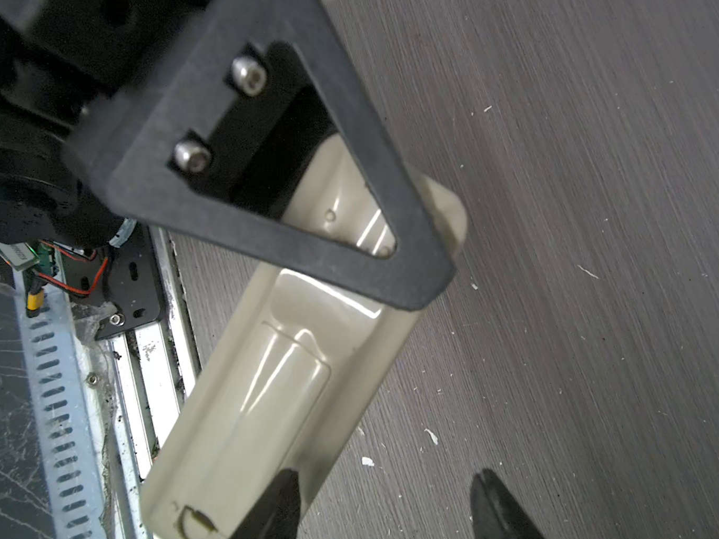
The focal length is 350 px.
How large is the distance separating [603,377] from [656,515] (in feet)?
0.395

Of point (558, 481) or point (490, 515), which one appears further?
point (558, 481)

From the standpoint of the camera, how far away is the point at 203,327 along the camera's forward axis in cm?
32.8

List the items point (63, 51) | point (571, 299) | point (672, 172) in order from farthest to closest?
point (672, 172)
point (571, 299)
point (63, 51)

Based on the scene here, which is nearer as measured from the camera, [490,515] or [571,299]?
[490,515]

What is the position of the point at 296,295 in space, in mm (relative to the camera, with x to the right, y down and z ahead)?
(-17, 7, 96)

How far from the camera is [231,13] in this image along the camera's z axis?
3.05 inches

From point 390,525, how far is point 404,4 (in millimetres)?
484

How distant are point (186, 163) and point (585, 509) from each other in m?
0.389

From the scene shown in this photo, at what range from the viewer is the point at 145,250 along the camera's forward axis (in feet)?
1.088

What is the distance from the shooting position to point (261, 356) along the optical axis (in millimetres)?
98

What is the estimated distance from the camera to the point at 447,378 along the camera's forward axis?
315 millimetres

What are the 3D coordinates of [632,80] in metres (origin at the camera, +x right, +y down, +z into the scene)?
(0.301, -0.194, 0.373)

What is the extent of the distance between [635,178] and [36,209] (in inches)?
19.71

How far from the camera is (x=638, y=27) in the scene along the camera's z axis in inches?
15.17

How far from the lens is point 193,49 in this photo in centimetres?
7.8

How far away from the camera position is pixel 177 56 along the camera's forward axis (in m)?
0.079

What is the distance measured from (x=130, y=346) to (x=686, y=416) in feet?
1.696

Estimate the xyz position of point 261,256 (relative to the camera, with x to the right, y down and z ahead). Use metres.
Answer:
(-0.023, -0.003, 0.087)

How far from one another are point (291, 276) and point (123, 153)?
0.143ft

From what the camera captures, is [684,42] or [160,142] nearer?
[160,142]

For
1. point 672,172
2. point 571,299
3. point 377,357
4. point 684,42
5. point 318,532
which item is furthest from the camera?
point 684,42

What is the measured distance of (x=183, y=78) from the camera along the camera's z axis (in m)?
0.079
